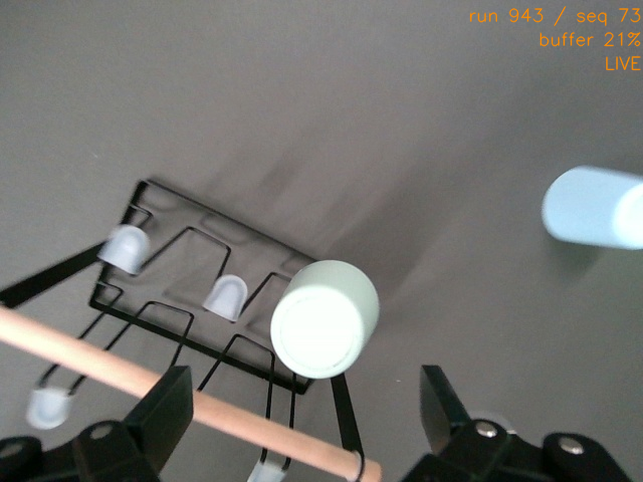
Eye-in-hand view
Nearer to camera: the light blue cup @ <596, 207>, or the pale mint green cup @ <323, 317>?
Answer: the pale mint green cup
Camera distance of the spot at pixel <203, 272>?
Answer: about 0.373 m
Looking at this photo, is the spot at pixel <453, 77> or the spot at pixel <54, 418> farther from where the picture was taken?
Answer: the spot at pixel <453, 77>
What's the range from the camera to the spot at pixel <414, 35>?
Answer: about 0.351 m
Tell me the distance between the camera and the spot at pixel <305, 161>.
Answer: about 0.363 m
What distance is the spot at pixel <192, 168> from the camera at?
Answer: about 0.353 m
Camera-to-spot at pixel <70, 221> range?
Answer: about 0.350 m
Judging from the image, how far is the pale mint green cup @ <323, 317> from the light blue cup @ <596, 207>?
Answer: about 0.275 m
